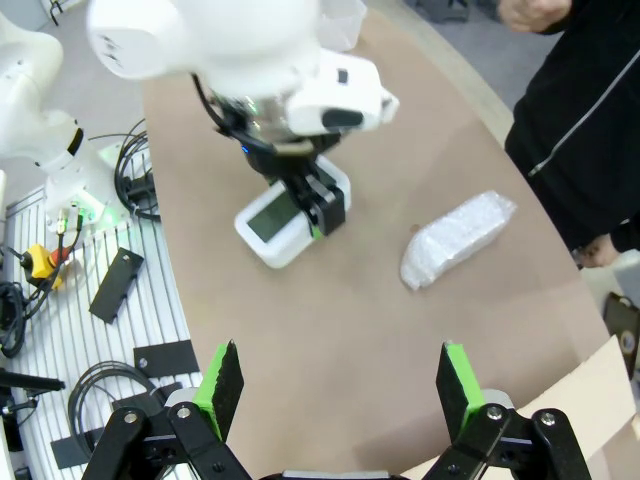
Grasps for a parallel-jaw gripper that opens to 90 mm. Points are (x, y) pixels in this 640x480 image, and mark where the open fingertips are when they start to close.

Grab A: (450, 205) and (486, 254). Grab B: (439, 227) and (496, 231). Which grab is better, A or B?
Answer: A

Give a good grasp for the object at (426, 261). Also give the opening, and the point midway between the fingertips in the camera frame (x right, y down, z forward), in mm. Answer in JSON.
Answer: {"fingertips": [[436, 215], [475, 260]], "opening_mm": 83, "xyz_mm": [184, -15, 470]}

